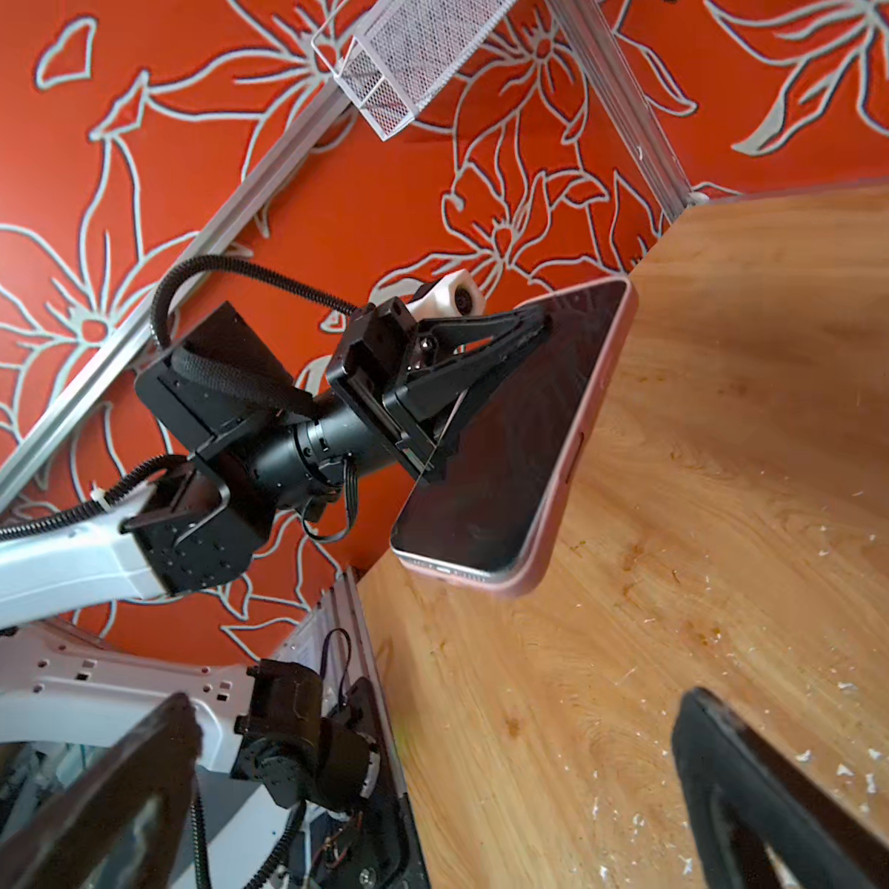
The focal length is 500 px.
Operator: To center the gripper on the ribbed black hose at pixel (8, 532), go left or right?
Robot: Left.
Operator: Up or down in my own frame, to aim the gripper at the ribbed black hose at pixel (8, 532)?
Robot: Down.
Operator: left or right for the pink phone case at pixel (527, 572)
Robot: Right.
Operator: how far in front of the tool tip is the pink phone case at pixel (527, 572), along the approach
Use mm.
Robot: 65mm.
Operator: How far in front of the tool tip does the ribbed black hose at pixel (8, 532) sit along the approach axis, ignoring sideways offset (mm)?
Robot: 194mm.
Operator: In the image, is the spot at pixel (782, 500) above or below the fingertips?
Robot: Above.
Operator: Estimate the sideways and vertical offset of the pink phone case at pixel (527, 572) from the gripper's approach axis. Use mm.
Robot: 31mm to the right and 26mm down.
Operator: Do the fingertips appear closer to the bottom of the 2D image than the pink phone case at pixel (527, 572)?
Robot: Yes.
